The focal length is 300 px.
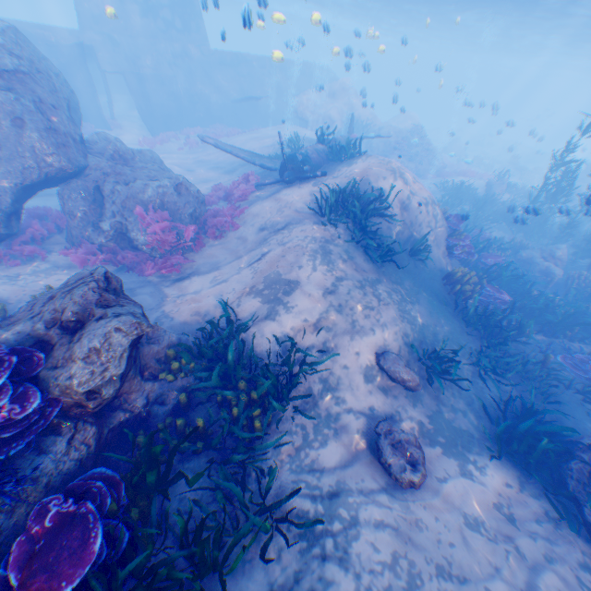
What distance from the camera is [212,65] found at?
88.9 feet

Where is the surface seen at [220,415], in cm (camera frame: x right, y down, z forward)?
(-143, 227, 562)

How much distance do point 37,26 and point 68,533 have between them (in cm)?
3132

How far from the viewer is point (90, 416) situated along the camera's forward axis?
4617 mm

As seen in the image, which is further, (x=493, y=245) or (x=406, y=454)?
(x=493, y=245)

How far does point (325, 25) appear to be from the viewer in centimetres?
1302

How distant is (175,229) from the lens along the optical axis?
10469 mm

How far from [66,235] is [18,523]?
10.7 metres

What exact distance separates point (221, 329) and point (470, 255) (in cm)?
994

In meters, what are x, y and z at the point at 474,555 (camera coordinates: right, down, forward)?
(2.80, 4.08, 4.64)

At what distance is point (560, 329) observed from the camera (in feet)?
35.6

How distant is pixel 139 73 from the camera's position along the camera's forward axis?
23188mm

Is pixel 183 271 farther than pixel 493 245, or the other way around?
pixel 493 245

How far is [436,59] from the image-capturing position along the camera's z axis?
76562 mm

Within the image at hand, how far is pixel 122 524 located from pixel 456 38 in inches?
2431

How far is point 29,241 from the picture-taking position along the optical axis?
10.0 meters

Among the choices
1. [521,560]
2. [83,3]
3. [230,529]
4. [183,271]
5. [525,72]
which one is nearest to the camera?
[230,529]

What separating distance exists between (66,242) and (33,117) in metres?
3.99

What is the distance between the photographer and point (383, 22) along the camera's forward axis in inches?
1622

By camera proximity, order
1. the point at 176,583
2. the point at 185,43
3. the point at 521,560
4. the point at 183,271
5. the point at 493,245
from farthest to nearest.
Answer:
the point at 185,43 → the point at 493,245 → the point at 183,271 → the point at 521,560 → the point at 176,583

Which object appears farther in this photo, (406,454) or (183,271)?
(183,271)

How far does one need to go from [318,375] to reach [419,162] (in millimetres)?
25279

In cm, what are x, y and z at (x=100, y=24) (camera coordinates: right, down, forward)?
(-1536, -2131, 2323)
